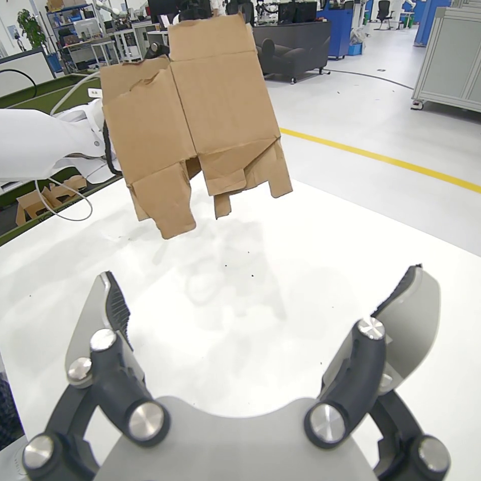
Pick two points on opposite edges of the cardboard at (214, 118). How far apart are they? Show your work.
Real size ≈ 14.4 cm
Endpoints: (115, 147), (270, 102)
Apparent size = √((270 − 115)² + (147 − 102)²) = 161 px
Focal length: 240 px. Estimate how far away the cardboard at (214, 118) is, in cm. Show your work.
Depth = focal length × real size / apparent size = 240 × 14.4 / 161 = 21.5 cm
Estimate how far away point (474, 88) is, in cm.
201.0
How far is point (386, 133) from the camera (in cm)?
209.1
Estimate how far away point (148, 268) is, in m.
0.406
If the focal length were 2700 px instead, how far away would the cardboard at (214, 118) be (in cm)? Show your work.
Depth = focal length × real size / apparent size = 2700 × 14.4 / 161 = 241.5 cm
